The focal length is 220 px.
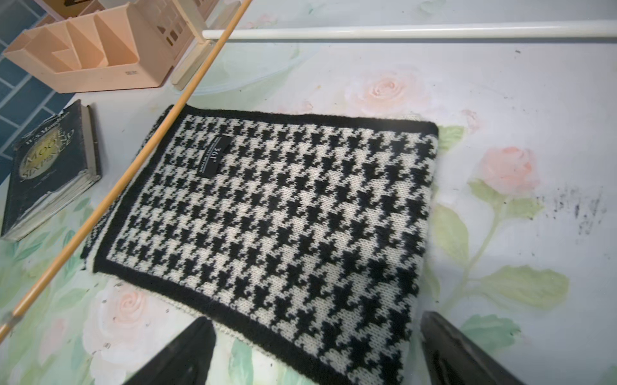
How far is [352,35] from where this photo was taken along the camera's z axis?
32.1 centimetres

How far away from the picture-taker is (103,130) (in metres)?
0.40

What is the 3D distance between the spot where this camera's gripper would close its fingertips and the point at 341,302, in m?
0.08

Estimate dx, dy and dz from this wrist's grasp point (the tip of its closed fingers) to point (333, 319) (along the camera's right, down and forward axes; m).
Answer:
(0.016, 0.033, 0.068)

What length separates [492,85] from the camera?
0.769 feet

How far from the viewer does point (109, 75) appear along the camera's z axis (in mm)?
406

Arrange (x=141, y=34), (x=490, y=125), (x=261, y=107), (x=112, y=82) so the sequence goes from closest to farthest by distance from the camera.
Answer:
(x=490, y=125) → (x=261, y=107) → (x=141, y=34) → (x=112, y=82)

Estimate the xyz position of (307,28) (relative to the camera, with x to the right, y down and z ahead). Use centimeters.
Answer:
(-0.8, -27.4, 36.9)

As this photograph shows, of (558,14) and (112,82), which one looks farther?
(112,82)

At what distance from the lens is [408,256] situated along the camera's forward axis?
0.17m

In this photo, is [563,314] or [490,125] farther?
[490,125]

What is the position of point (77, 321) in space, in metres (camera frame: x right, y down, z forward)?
(-0.265, 0.128, 0.244)

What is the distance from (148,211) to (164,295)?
10.0 cm

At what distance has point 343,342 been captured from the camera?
0.509ft

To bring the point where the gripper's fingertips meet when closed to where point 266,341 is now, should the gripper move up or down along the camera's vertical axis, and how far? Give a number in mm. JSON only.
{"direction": "down", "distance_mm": 51}

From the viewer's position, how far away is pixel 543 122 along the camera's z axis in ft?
0.67

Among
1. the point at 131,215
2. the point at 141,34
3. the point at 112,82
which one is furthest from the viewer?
the point at 112,82

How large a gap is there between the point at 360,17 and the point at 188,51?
342 mm

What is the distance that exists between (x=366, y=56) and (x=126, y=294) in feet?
1.33

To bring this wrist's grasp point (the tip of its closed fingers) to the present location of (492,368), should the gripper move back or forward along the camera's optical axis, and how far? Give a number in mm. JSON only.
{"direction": "back", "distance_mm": 34}

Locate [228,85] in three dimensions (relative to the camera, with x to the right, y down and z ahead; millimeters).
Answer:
(-136, -176, 356)

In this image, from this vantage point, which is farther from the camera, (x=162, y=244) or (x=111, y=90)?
(x=111, y=90)

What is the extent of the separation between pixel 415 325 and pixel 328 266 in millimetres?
77

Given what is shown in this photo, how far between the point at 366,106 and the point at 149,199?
0.28m

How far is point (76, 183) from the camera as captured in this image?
1.058ft

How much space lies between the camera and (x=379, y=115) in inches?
10.07

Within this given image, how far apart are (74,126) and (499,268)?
63.4 centimetres
